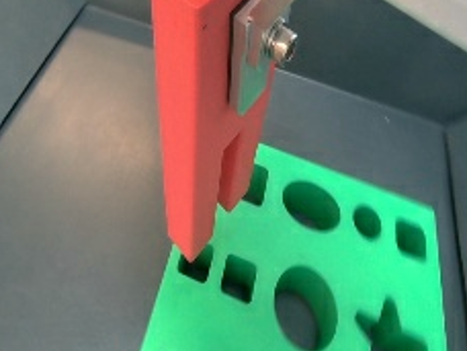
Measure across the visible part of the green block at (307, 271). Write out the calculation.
True size ≈ 24.0 cm
Opposite edges: (166, 271), (439, 271)
Apparent size = 439 − 166 = 273 px
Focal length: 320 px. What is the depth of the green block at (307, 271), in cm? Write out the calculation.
Depth = focal length × true size ÷ apparent size = 320 × 24.0 ÷ 273 = 28.1 cm
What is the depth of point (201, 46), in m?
0.11
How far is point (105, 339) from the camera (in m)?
0.29
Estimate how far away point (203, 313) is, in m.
0.26
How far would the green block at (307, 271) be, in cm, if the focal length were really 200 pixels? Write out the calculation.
Depth = focal length × true size ÷ apparent size = 200 × 24.0 ÷ 273 = 17.6 cm
